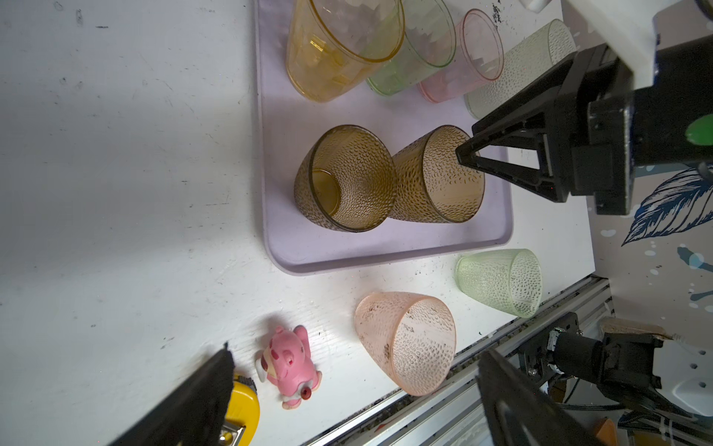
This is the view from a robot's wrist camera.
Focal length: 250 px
A cursor meant for the pale green dimpled tumbler at pixel (498, 276) was placed on the amber smooth tumbler at pixel (320, 70) by mistake. Which direction, as seen in this photo, corrects it: right or left? right
Horizontally in the camera view, the space between the pale green dimpled tumbler at pixel (498, 276) and the amber smooth tumbler at pixel (320, 70) lies on which side of the pale green dimpled tumbler at pixel (498, 276), left or right? left
